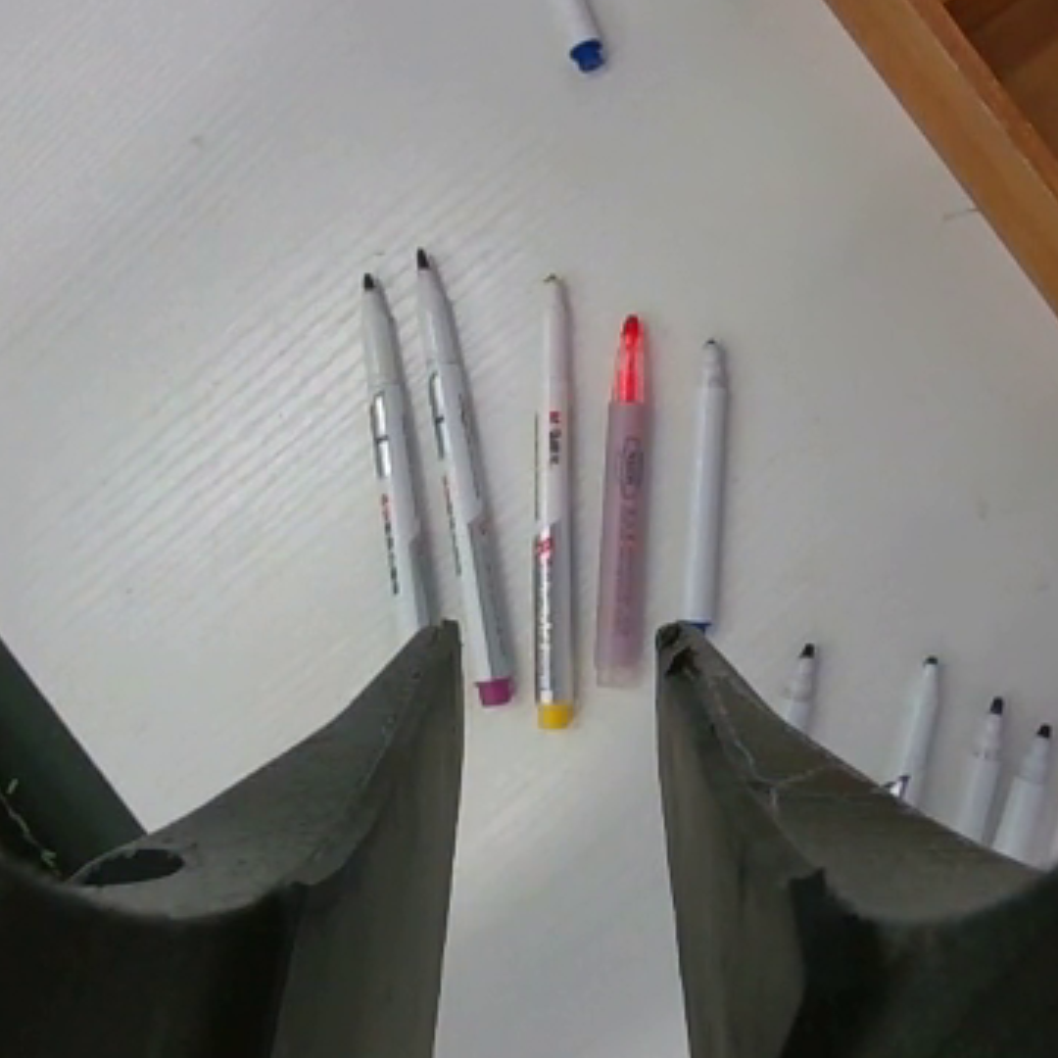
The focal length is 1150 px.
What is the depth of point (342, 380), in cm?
34.4
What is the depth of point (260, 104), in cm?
34.9
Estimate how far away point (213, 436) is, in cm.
35.0
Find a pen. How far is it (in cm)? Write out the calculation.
Location: (465, 498)
Endpoints: (427, 255), (497, 703)
Apparent span = √((497 - 427)² + (703 - 255)²) = 453 px
Actual span ≈ 13.2 cm
Depth = focal length · actual span / apparent span = 1150 · 13.2 / 453 = 33.5 cm
